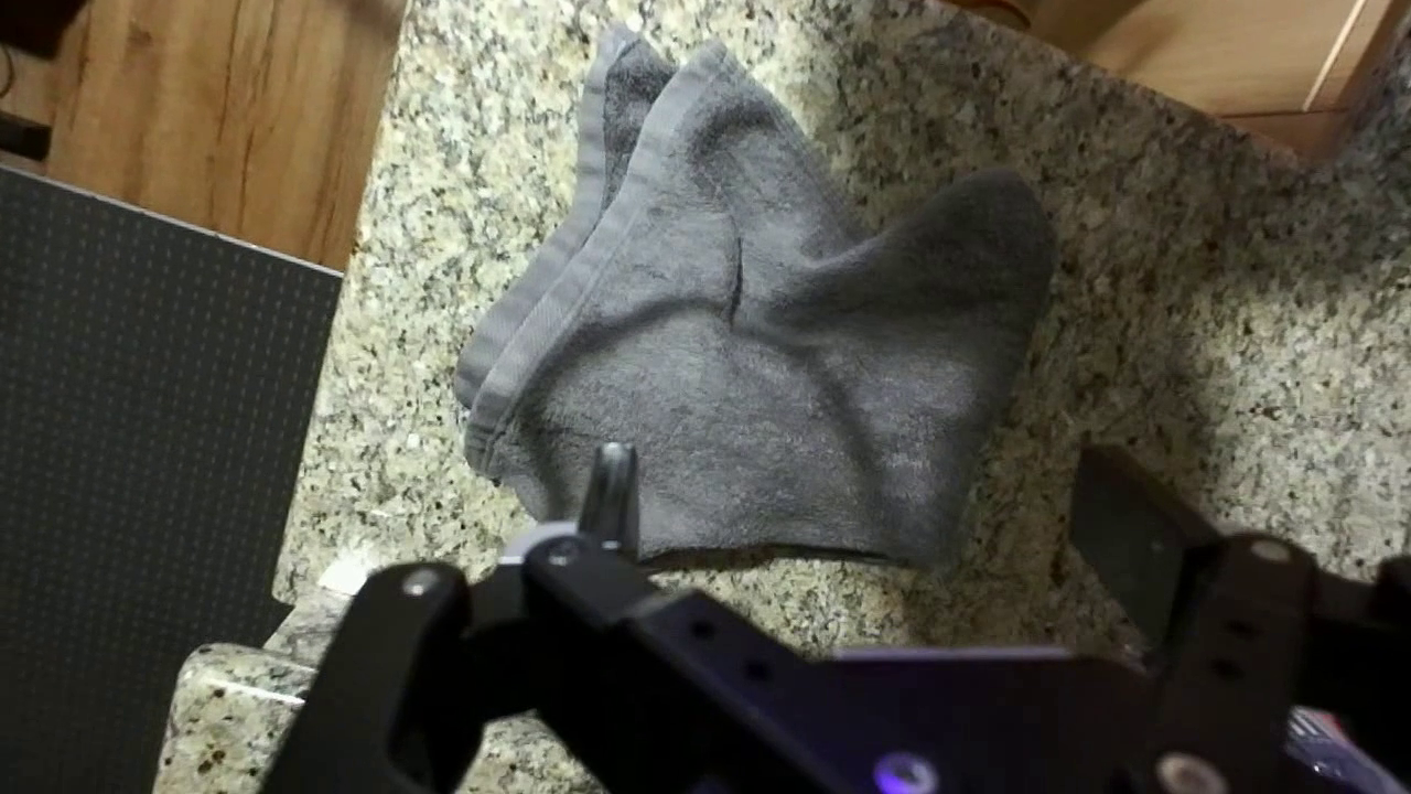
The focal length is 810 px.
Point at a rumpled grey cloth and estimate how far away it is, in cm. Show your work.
Location: (726, 387)
Opposite edges: (543, 244), (986, 439)
Apparent size = √((986 − 543)² + (439 − 244)²) = 484 px
Real size ≈ 30.8 cm
Distance = focal length × real size ÷ apparent size = 810 × 30.8 ÷ 484 = 51.5 cm
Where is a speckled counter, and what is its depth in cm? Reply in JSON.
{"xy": [1257, 364], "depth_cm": 53.3}
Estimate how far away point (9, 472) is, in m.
1.38
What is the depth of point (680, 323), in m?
0.51
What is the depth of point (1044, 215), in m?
0.49
